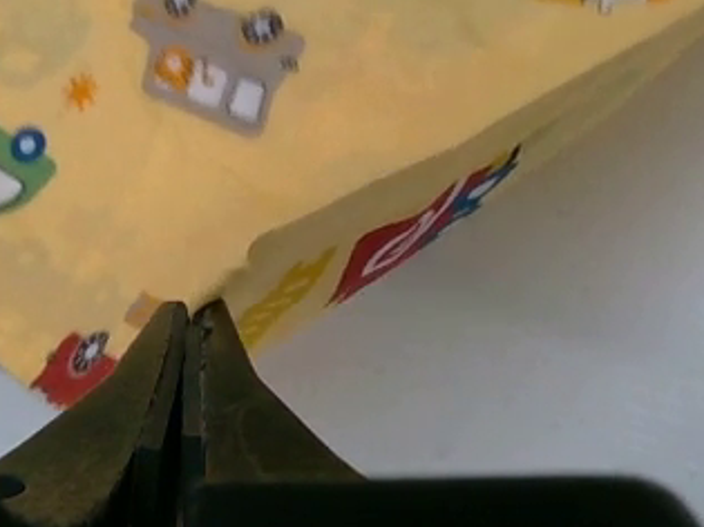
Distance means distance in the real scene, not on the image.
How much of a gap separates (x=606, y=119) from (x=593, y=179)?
2.0 centimetres

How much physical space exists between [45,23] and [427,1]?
192mm

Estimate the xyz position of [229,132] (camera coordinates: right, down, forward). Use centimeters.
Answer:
(-5.1, -5.4, 36.0)

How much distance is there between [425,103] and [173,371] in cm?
23.8

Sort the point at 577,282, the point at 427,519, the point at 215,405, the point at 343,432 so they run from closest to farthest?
1. the point at 427,519
2. the point at 215,405
3. the point at 577,282
4. the point at 343,432

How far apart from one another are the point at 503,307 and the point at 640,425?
5.4 cm

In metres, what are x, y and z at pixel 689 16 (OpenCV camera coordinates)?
(0.106, -0.078, 0.290)

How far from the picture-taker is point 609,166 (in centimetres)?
29.6

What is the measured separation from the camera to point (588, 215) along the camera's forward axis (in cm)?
29.7

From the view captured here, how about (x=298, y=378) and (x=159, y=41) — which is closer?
(x=298, y=378)

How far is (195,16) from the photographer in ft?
1.24

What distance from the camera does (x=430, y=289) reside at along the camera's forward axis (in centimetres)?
31.4

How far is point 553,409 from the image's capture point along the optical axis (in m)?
0.29

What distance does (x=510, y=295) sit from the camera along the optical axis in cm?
30.3

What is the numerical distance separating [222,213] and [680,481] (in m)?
0.18

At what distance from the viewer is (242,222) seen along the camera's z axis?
1.136ft

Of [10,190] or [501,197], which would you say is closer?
[501,197]

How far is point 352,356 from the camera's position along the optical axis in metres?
0.32

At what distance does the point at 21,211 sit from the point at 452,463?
0.22 m

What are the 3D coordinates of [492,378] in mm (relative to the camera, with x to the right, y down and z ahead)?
(45, 37, 301)

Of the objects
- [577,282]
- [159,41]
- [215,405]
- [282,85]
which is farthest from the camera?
[159,41]

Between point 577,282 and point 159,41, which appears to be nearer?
point 577,282

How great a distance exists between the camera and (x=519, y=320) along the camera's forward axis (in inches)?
11.81
